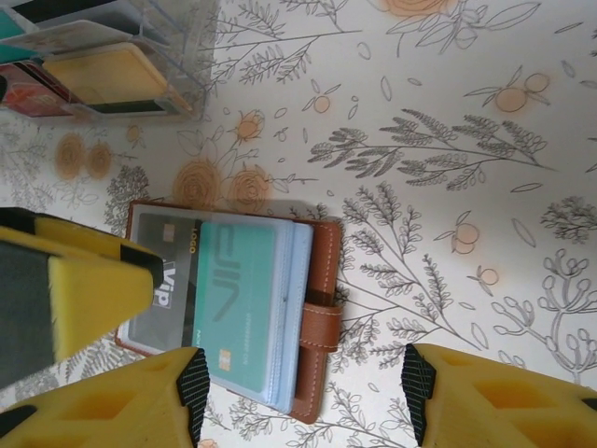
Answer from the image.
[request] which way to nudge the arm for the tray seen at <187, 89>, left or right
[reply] Left
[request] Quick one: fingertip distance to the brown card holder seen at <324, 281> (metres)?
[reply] About 0.088 m
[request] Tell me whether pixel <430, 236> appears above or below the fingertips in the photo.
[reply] Above
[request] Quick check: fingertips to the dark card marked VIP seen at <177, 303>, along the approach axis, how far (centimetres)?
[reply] About 11.3 cm
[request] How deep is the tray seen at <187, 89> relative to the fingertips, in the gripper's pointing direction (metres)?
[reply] About 0.167 m
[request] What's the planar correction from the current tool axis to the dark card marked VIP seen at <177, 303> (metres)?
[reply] 0.077 m to the left; 0.068 m down
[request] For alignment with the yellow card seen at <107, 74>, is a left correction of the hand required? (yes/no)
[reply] Yes
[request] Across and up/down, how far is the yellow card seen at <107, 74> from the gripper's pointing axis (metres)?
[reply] 0.113 m to the left; 0.062 m up
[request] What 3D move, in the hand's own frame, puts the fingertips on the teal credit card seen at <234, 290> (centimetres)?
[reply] 3.8 cm to the left; 4.8 cm down; 10.0 cm forward
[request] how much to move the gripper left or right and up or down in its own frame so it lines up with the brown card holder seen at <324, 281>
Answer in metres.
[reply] 0.011 m to the right; 0.030 m down
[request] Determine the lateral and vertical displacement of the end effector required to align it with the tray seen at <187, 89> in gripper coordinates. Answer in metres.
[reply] 0.069 m to the left; 0.052 m up
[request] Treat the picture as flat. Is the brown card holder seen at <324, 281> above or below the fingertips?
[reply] Above
